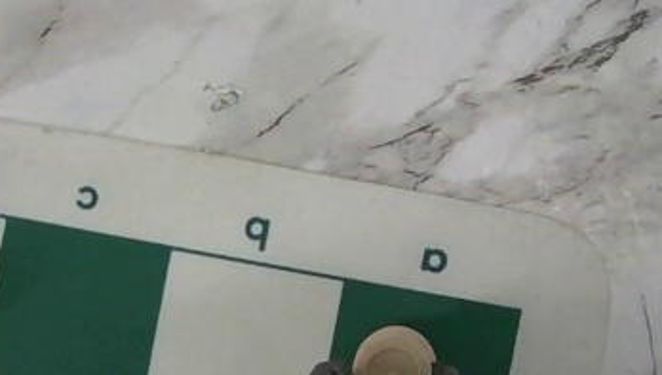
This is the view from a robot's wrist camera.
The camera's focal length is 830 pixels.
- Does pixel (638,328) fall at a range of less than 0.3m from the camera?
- yes
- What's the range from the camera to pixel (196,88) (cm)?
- 18.3cm
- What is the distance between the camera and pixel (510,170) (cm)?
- 17.0cm
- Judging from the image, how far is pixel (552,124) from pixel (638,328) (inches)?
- 1.8in
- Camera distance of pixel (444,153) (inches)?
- 6.8in
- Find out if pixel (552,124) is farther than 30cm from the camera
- no
